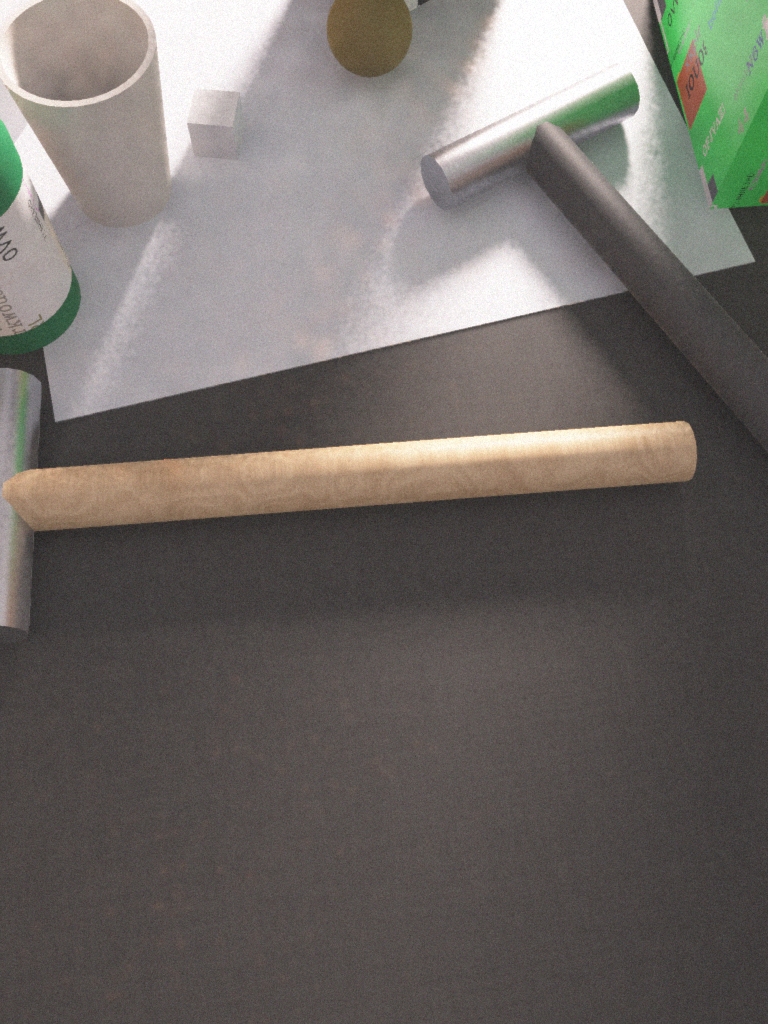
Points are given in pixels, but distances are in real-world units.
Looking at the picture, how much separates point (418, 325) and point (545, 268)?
0.068m

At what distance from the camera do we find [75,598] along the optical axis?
1.271ft

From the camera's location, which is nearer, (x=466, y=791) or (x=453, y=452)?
(x=466, y=791)

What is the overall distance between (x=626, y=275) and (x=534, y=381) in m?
0.063

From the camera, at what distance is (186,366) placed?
0.428 meters

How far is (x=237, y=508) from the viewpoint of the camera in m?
0.385

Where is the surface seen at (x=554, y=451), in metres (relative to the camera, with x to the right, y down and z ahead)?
(0.068, -0.024, 0.387)

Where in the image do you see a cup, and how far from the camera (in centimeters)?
(103, 129), 39.1 centimeters

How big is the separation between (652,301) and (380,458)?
0.145m

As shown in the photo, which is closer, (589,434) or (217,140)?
(589,434)

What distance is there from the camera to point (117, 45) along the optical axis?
0.418 meters

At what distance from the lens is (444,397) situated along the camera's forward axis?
0.424 m

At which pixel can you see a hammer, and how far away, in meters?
(607, 224), 0.432 meters

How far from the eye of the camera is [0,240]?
36.8cm

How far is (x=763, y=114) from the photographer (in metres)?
0.409

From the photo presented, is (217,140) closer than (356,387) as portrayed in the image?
No

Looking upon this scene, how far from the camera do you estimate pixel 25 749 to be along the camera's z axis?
1.195 ft

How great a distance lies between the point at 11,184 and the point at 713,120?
31.4 cm

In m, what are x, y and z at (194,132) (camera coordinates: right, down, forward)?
(-0.090, -0.181, 0.459)
